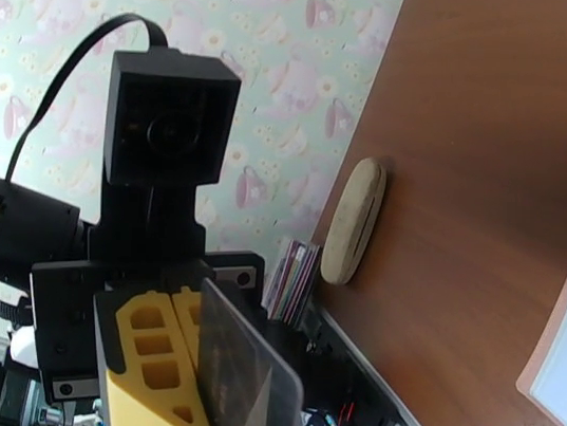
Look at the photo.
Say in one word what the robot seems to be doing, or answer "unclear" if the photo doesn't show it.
Unclear
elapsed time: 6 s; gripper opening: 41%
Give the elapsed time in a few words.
6 seconds
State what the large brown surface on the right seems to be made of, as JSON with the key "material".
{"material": "wood"}
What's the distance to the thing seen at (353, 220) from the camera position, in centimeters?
It's about 51.8 centimeters away.
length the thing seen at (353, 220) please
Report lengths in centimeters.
About 16.5 centimeters, I think.
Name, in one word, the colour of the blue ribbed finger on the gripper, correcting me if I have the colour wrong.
Yellow
